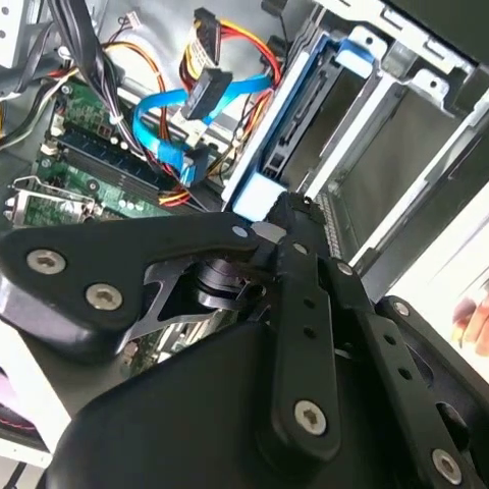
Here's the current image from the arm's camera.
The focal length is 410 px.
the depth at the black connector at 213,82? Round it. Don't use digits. sixteen centimetres
